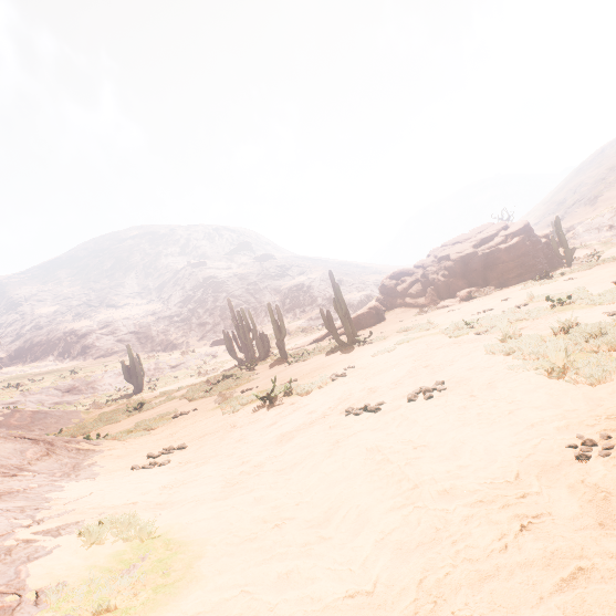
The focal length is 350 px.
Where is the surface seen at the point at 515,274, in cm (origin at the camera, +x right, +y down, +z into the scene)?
(1366, -213, 2296)

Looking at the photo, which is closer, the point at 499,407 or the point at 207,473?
the point at 499,407

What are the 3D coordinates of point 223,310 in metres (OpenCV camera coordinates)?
(-14.62, 0.54, 62.30)

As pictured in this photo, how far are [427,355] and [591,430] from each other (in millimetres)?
5904

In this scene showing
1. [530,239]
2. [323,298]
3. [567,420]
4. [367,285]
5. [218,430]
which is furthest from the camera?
[367,285]

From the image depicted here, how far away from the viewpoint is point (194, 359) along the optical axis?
1586 inches

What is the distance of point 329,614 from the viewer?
1967 mm

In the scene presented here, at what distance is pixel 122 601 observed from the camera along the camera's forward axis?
2.38m

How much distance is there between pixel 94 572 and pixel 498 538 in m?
2.95

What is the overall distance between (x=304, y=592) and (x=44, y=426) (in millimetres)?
21676

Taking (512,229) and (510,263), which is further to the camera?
(512,229)

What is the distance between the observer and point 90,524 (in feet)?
11.4

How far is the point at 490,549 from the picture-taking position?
209cm

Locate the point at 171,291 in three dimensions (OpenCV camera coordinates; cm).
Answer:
(-2798, -323, 7399)

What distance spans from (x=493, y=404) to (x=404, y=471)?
5.58 feet

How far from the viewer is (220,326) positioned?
5883cm

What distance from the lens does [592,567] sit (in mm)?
1752

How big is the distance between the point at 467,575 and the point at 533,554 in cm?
40

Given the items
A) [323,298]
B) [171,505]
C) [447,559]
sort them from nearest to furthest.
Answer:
[447,559] < [171,505] < [323,298]

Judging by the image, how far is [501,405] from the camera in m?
4.18

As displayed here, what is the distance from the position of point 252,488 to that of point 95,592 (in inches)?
71.3

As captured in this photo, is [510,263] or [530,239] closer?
[510,263]

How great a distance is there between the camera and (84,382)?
33.5 metres
